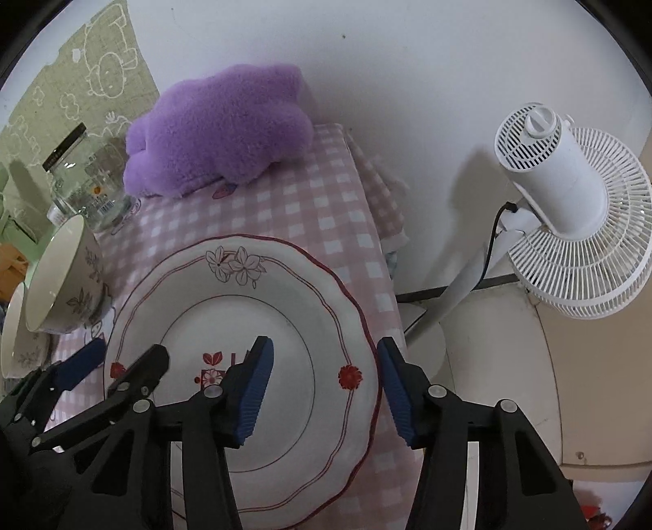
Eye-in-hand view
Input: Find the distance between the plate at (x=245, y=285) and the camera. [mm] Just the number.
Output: 151
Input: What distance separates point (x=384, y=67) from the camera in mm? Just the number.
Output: 212
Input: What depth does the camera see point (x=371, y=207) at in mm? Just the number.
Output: 334
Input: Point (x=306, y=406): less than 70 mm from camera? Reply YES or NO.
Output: NO
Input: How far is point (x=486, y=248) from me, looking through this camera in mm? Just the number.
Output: 305
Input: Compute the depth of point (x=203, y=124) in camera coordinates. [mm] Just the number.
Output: 173
